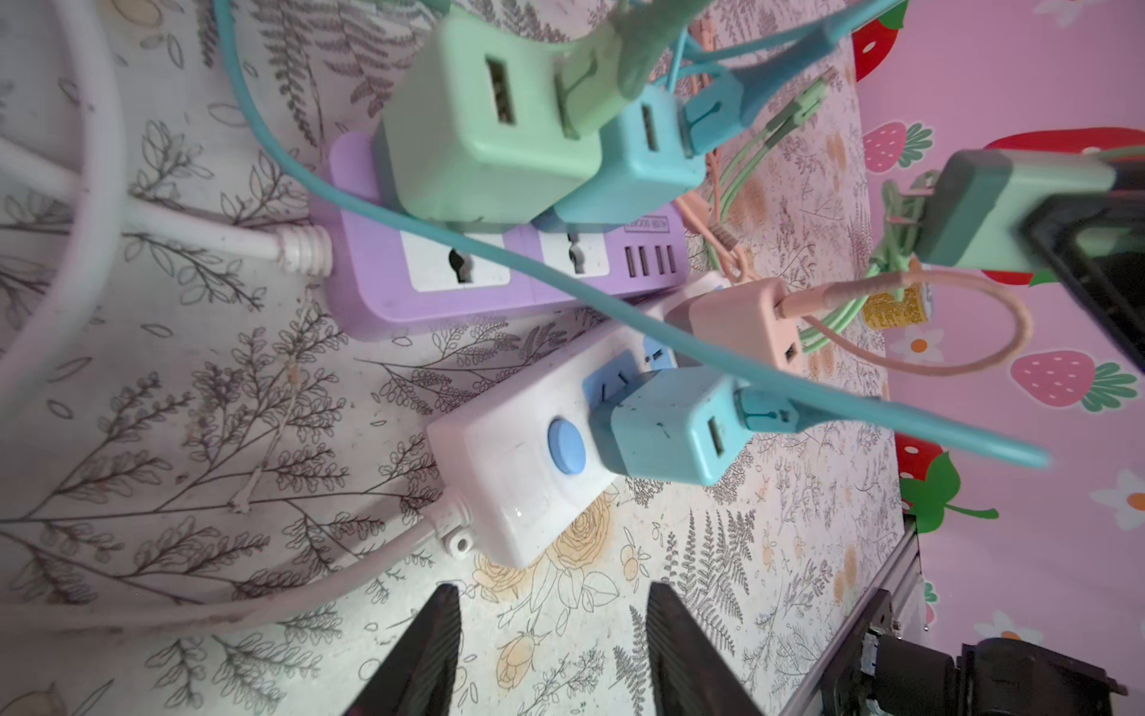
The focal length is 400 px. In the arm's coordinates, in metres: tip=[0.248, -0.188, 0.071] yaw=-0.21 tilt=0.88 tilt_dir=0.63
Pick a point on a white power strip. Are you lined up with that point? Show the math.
White power strip: pixel (522, 500)
Where the gripper would land if lowered vertically: (444, 553)
Gap right in the picture ≈ 0.013 m
Gap up in the picture ≈ 0.018 m
Picture right, in the arm's axes = (cos(yaw), sin(yaw)) = (cos(-0.21), sin(-0.21)) = (0.978, -0.208)
Picture up, in the arm's axes = (-sin(yaw), cos(yaw)) = (0.208, 0.978)
Move = gap right × picture right + gap up × picture up = 0.013 × (0.978, -0.208) + 0.018 × (0.208, 0.978) = (0.016, 0.015) m
New position = tip + move = (0.248, -0.188) + (0.016, 0.015) = (0.264, -0.173) m
Distance to move = √(0.016² + 0.015²) = 0.022 m
Lined up (within 0.02 m)? 0.022 ≥ 0.02, so no
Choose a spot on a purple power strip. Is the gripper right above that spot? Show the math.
Purple power strip: pixel (379, 306)
Where the gripper would land if lowered vertically: (444, 553)
Gap right in the picture ≈ -0.034 m
Gap up in the picture ≈ 0.069 m
Picture right, in the arm's axes = (cos(yaw), sin(yaw)) = (cos(-0.21), sin(-0.21)) = (0.978, -0.208)
Picture up, in the arm's axes = (-sin(yaw), cos(yaw)) = (0.208, 0.978)
Move = gap right × picture right + gap up × picture up = -0.034 × (0.978, -0.208) + 0.069 × (0.208, 0.978) = (-0.019, 0.075) m
New position = tip + move = (0.248, -0.188) + (-0.019, 0.075) = (0.229, -0.113) m
Distance to move = √((-0.019)² + 0.075²) = 0.077 m
Lined up (within 0.02 m)? 0.077 ≥ 0.02, so no
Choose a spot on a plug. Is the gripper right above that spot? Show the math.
Plug: pixel (479, 155)
Where the gripper would land if lowered vertically: (444, 553)
Gap right in the picture ≈ -0.030 m (measured in the arm's xy plane; from this camera angle, the point appears right of the landing spot)
Gap up in the picture ≈ 0.088 m
Picture right, in the arm's axes = (cos(yaw), sin(yaw)) = (cos(-0.21), sin(-0.21)) = (0.978, -0.208)
Picture up, in the arm's axes = (-sin(yaw), cos(yaw)) = (0.208, 0.978)
Move = gap right × picture right + gap up × picture up = -0.030 × (0.978, -0.208) + 0.088 × (0.208, 0.978) = (-0.011, 0.092) m
New position = tip + move = (0.248, -0.188) + (-0.011, 0.092) = (0.237, -0.096) m
Distance to move = √((-0.011)² + 0.092²) = 0.093 m
Lined up (within 0.02 m)? 0.093 ≥ 0.02, so no
